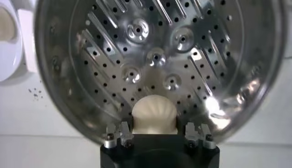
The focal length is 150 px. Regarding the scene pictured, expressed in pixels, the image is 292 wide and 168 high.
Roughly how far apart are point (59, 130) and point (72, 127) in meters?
0.045

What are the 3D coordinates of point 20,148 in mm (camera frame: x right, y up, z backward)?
(-379, -189, -441)

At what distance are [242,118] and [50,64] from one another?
0.963 ft

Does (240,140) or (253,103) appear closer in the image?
(253,103)

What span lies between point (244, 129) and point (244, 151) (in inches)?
3.49

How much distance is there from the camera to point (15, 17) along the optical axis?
33.9cm

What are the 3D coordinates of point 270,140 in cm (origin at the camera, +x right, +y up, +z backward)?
(40.8, -18.3, -49.1)

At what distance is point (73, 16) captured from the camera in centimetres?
23.9

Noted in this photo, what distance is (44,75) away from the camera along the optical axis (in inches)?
8.00

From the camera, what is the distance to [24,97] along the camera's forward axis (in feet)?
1.400

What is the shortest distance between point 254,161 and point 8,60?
76.7 cm

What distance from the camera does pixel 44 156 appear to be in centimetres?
42.3

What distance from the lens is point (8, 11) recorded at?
1.097ft

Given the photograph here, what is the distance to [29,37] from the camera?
35.7cm

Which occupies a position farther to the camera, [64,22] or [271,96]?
[271,96]

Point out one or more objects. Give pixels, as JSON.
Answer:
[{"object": "baozi", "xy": [155, 114]}]

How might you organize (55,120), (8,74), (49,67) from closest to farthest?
1. (49,67)
2. (8,74)
3. (55,120)

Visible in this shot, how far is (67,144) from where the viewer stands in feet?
1.539
